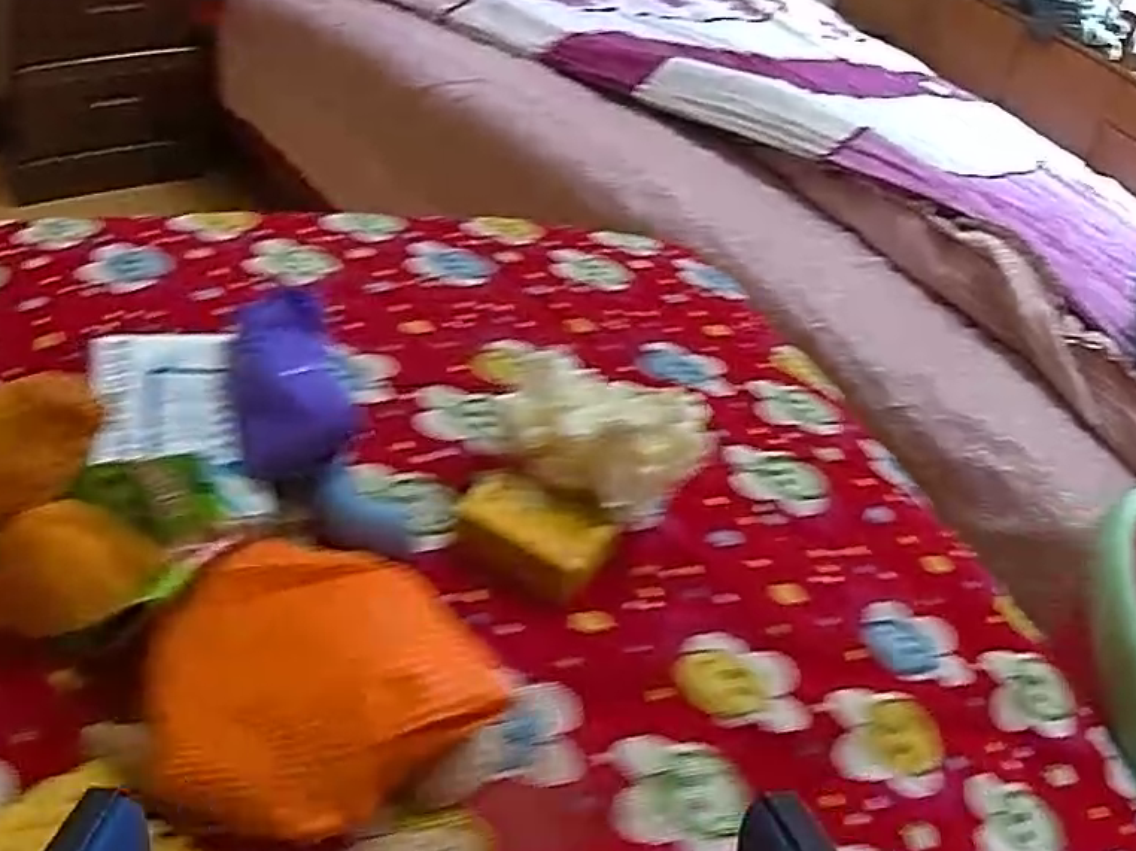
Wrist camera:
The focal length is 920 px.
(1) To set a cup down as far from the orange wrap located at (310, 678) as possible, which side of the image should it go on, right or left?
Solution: Right
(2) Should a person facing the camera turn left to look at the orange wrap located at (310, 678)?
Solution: No
